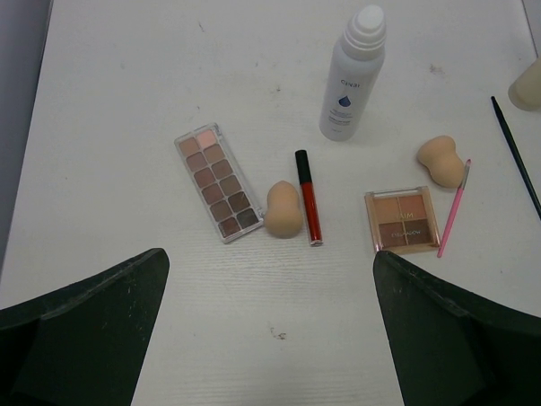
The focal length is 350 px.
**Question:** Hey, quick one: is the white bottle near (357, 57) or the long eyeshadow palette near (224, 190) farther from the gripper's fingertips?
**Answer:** the long eyeshadow palette

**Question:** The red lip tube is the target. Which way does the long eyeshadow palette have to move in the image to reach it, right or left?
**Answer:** right

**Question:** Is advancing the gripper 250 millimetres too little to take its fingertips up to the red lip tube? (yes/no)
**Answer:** no

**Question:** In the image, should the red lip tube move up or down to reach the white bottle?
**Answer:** up

